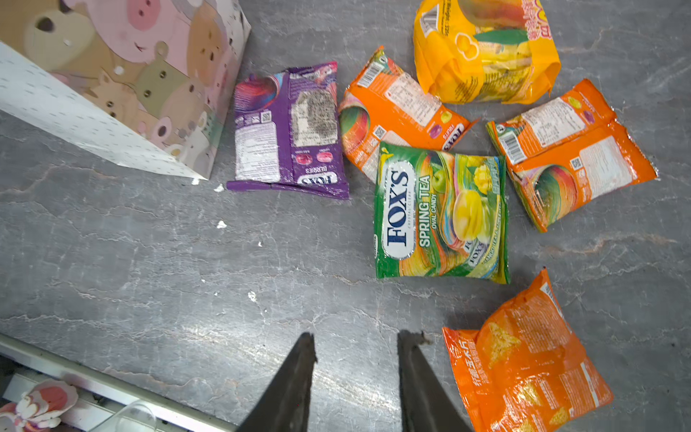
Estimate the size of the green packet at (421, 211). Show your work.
True span ≈ 15.1 cm
Endpoints: (374, 209), (507, 215)
Span in pixels = sqrt((507 - 374)^2 + (215 - 209)^2) = 133 px
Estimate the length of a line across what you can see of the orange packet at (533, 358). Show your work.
True span ≈ 12.3 cm
Endpoints: (462, 397), (576, 336)
Span in pixels = sqrt((576 - 462)^2 + (397 - 336)^2) = 129 px
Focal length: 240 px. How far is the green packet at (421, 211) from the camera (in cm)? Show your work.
Distance from the camera = focal length * true span / span in pixels = 240 * 15.1 / 133 = 27.2 cm
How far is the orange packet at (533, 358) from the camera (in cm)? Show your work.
Distance from the camera = focal length * true span / span in pixels = 240 * 12.3 / 129 = 22.9 cm
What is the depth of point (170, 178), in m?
0.290
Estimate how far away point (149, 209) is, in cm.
28.2
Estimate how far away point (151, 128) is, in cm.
19.8
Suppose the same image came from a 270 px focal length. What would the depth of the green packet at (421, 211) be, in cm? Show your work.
Distance from the camera = focal length * true span / span in pixels = 270 * 15.1 / 133 = 30.7 cm
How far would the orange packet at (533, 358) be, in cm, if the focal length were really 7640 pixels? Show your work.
Distance from the camera = focal length * true span / span in pixels = 7640 * 12.3 / 129 = 728.5 cm
